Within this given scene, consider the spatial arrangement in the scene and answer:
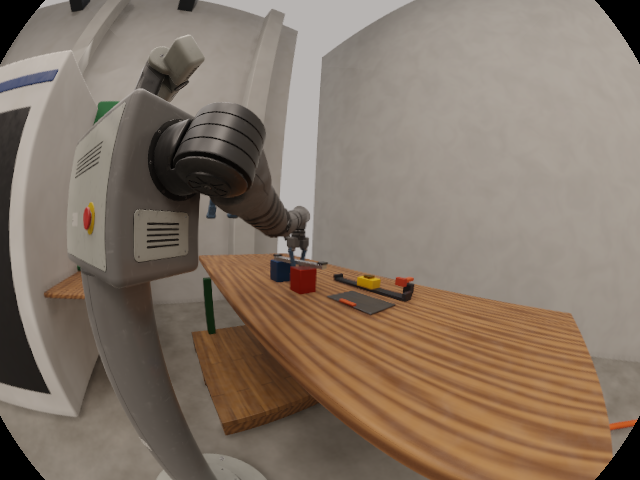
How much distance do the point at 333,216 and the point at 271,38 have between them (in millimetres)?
3463

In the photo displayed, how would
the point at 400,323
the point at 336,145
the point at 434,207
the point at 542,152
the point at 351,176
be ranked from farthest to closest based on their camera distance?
the point at 336,145 > the point at 351,176 > the point at 434,207 > the point at 542,152 > the point at 400,323

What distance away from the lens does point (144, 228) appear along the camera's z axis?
0.228 metres

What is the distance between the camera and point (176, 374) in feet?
3.871

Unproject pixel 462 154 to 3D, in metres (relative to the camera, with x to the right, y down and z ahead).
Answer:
(1.724, -1.034, 2.136)

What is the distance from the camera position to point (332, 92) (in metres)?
4.048

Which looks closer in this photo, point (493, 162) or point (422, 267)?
point (493, 162)

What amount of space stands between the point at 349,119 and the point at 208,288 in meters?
3.666

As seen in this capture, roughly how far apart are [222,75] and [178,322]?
11.760ft

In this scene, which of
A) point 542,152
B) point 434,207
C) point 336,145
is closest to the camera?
point 542,152

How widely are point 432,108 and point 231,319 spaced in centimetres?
377.3

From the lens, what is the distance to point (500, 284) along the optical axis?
5.923 ft

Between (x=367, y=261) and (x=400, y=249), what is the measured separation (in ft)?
2.120

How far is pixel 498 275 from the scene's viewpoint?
1.833 metres

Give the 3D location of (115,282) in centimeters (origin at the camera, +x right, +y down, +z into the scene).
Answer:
(-25.4, 5.3, 18.6)

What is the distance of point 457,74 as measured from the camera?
1.961 m

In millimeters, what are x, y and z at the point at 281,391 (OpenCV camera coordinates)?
(-225, 887, 1065)

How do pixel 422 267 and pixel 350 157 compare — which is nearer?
pixel 422 267

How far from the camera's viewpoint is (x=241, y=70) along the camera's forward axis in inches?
107.52

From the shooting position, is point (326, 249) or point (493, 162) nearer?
point (493, 162)

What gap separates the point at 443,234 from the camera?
7.906ft

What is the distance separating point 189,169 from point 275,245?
328.5 cm

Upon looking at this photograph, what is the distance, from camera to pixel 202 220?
2725 millimetres
